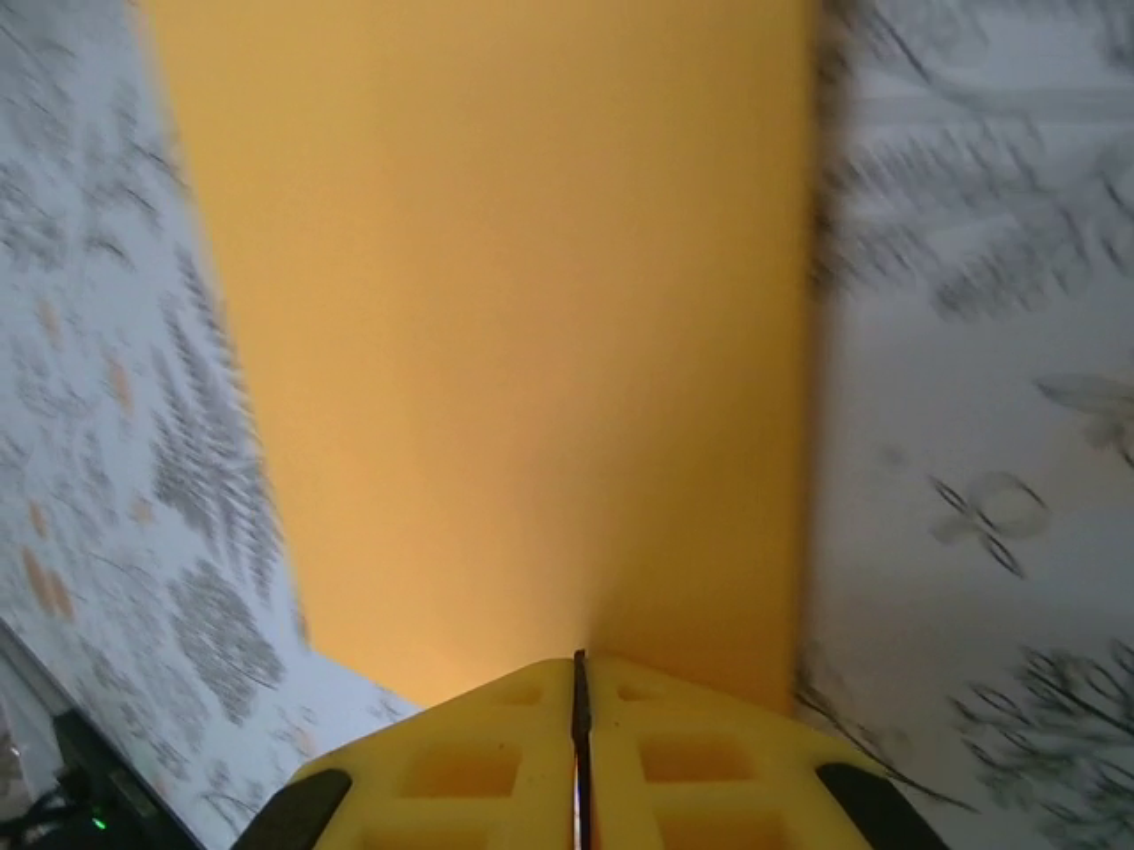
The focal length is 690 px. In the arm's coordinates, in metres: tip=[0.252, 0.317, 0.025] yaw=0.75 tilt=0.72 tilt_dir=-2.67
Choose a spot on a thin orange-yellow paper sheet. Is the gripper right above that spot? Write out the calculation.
Thin orange-yellow paper sheet: pixel (505, 229)
Where the gripper would land: (623, 655)
Offset right in the picture ~ -0.019 m
Offset up in the picture ~ 0.060 m
Picture right, in the arm's axes = (cos(yaw), sin(yaw)) = (cos(0.75), sin(0.75)) = (0.732, 0.682)
Picture up, in the arm's axes = (-sin(yaw), cos(yaw)) = (-0.682, 0.732)
Move = offset right * picture right + offset up * picture up = -0.019 * (0.732, 0.682) + 0.060 * (-0.682, 0.732) = (-0.055, 0.031) m
Goal = tip + move = (0.252, 0.317) + (-0.055, 0.031) = (0.197, 0.348) m
Distance to move = sqrt((-0.055)**2 + 0.031**2) = 0.063 m
Lined up (within 0.02 m)? 0.063 >= 0.02, so no
